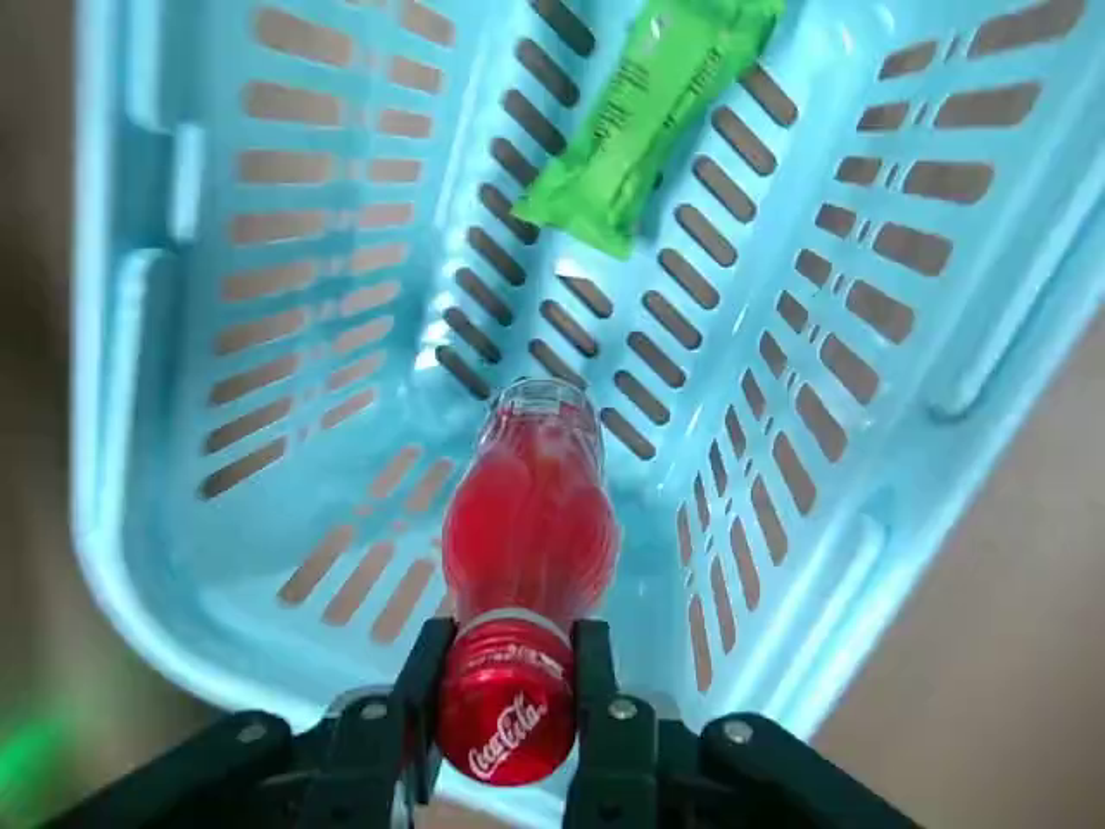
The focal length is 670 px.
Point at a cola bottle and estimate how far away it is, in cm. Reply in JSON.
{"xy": [518, 537], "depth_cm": 16.4}
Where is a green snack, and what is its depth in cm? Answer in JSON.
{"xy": [656, 113], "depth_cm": 26.1}
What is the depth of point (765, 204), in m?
0.305
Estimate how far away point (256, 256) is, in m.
0.218
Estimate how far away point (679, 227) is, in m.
0.316
